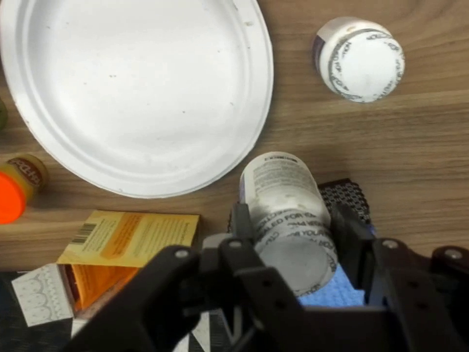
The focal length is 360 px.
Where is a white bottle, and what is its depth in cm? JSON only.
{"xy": [280, 194], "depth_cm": 17.0}
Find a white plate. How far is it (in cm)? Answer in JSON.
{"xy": [139, 75], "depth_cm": 30.2}
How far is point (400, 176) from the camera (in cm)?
32.3
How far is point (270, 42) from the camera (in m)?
0.28
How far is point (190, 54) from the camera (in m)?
0.29
